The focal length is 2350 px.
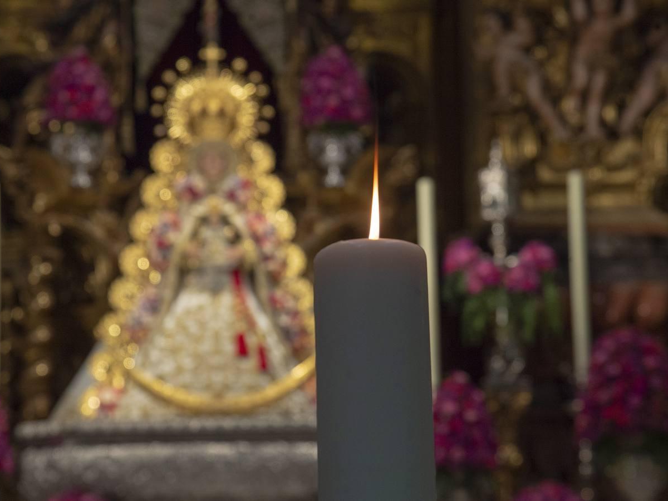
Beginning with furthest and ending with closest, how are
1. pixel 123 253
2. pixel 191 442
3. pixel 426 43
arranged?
pixel 426 43
pixel 123 253
pixel 191 442

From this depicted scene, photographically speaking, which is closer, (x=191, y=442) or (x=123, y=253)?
(x=191, y=442)

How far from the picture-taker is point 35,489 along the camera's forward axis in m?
5.38

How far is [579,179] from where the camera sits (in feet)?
19.9

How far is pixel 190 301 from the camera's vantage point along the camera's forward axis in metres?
6.29

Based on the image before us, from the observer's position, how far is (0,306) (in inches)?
293

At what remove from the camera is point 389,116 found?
325 inches

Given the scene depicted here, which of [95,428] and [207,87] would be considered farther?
[207,87]

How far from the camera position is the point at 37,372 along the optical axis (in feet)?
22.5

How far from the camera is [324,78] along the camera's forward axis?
7.42 metres

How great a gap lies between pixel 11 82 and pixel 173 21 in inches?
25.1

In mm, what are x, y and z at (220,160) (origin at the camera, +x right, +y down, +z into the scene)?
(-327, -258, 6739)

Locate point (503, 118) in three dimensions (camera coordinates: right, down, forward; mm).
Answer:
(533, -414, 7380)

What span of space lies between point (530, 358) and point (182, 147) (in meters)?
1.24

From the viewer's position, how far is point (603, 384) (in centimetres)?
572

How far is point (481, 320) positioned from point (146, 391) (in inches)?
38.0

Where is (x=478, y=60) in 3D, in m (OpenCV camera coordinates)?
(0.46, -0.60, 7.42)

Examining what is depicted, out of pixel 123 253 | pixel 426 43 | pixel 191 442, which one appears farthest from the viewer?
pixel 426 43

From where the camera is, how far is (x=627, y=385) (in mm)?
5639

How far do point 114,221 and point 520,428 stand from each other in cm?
148

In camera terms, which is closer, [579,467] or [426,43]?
[579,467]

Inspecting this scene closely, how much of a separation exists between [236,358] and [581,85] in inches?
73.6

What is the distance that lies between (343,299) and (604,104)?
20.6 feet
